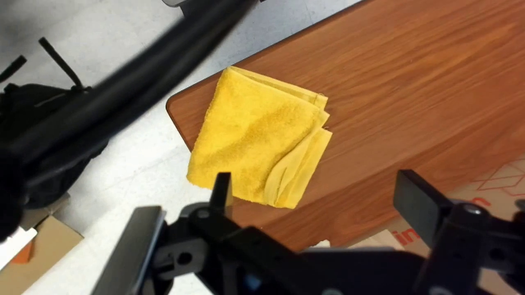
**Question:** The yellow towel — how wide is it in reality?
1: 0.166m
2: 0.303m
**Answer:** 1

